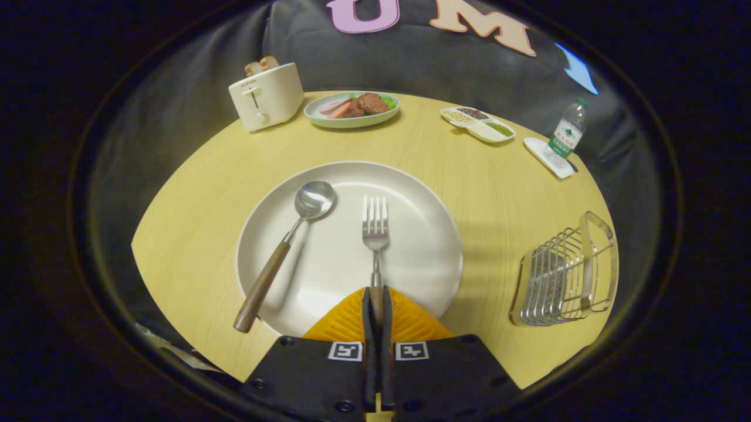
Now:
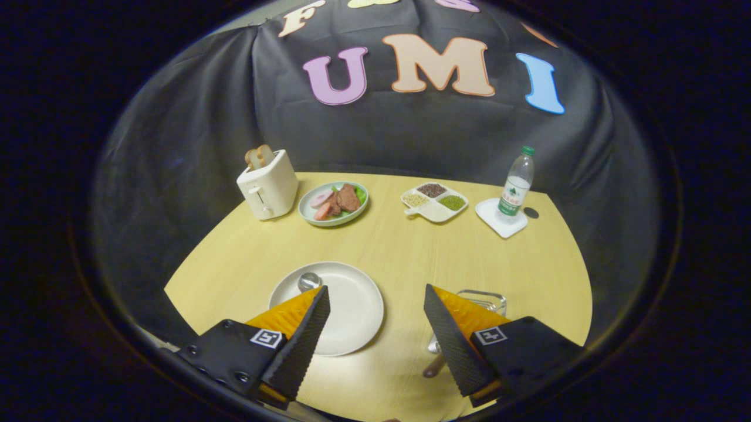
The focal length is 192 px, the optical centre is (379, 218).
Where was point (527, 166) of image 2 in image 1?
[580, 116]
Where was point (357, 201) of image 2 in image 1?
[385, 106]
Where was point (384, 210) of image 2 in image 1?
[420, 121]
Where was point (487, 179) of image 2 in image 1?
[526, 124]
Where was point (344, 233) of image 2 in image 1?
[370, 136]
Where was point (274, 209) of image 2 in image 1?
[271, 115]
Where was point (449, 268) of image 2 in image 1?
[516, 194]
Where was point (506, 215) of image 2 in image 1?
[557, 156]
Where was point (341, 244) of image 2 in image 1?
[366, 149]
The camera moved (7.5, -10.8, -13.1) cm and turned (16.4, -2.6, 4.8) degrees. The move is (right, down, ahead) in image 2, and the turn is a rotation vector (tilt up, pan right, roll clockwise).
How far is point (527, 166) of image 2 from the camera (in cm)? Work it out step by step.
Match in image 1: (580, 116)
Lens distortion: too large to triangulate
Depth ≈ 32.1 cm
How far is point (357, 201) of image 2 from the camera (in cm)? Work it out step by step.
Match in image 1: (385, 106)
Lens distortion: too large to triangulate
Depth ≈ 54.2 cm
